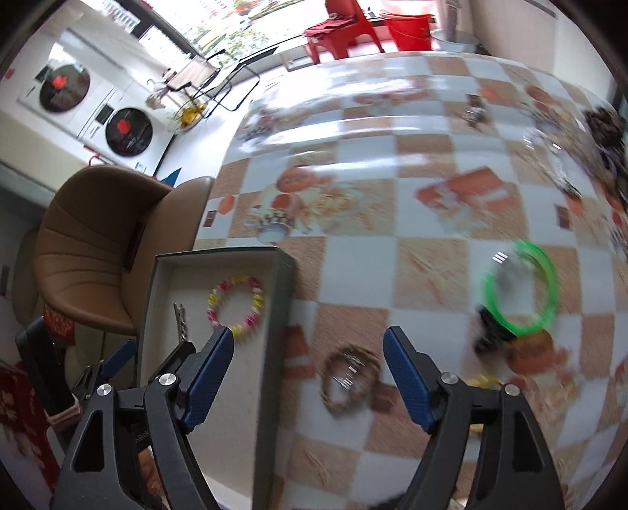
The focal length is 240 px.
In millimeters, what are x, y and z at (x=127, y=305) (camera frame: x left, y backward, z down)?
(572, -606, 121)

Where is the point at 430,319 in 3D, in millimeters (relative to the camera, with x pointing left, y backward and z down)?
(-99, -173, 41)

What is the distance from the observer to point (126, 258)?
0.66 metres

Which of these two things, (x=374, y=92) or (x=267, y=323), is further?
(x=374, y=92)

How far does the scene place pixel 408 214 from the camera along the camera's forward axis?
0.672 feet

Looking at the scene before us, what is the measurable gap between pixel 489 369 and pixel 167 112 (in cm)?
262.4

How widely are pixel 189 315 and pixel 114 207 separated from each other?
683 mm

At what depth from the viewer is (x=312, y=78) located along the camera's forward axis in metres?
0.32

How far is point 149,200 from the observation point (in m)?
0.66

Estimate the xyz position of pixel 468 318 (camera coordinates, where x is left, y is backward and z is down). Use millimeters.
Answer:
(-129, -159, 41)

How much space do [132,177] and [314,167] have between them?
2.168ft

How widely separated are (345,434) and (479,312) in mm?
151

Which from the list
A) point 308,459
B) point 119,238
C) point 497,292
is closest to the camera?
point 497,292

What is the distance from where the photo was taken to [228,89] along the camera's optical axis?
170.6 centimetres

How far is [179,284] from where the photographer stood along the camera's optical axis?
29.9cm

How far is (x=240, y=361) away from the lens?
0.747 ft

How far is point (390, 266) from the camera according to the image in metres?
0.20

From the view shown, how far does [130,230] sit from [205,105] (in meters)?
1.80

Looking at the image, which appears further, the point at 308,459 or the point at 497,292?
the point at 308,459

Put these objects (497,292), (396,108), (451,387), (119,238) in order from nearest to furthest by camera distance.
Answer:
1. (451,387)
2. (497,292)
3. (396,108)
4. (119,238)

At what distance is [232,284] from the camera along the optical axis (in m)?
0.25

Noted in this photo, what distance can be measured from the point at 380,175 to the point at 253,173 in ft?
0.57

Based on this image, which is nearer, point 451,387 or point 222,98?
point 451,387
